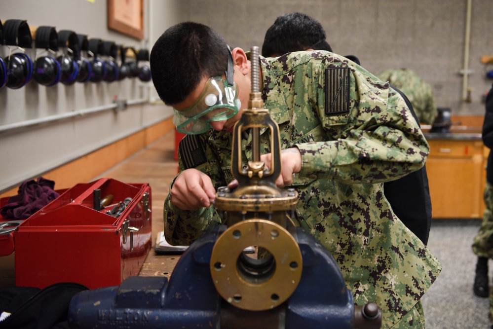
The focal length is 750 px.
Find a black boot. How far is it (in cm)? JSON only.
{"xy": [481, 278], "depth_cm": 397.7}
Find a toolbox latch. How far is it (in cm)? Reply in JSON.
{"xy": [132, 231], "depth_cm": 189.6}
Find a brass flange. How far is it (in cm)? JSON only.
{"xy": [252, 272], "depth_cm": 136.3}
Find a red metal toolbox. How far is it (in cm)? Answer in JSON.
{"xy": [86, 236], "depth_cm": 176.4}
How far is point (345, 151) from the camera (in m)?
1.59
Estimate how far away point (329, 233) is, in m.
1.83
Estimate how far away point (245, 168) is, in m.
1.41
